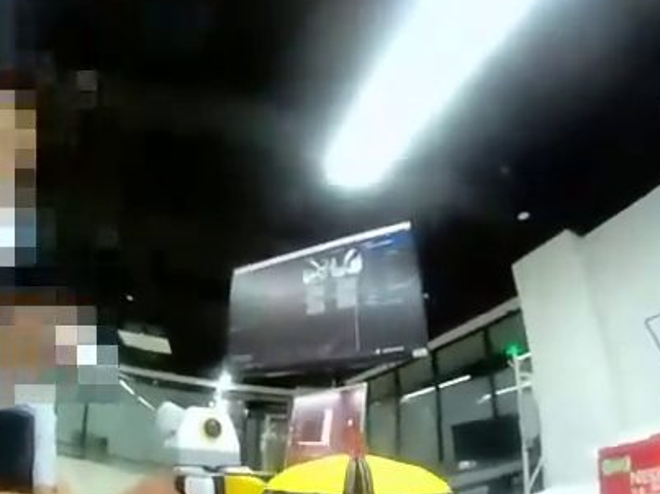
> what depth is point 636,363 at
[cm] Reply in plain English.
The z-distance from the camera to point 636,363 is 167.0 centimetres.
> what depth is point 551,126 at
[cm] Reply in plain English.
The z-distance from the camera to point 551,126 is 176.2 centimetres.
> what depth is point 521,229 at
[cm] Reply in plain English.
The z-distance from the camera to point 521,229 is 253.1 centimetres.
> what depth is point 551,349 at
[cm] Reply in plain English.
The z-distance from the camera to point 551,349 is 225.5 centimetres.
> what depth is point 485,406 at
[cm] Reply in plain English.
The z-distance from the camera to point 485,406 is 333.1 centimetres.
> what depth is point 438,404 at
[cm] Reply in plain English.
The z-distance from the camera to point 438,404 is 398.2 centimetres.
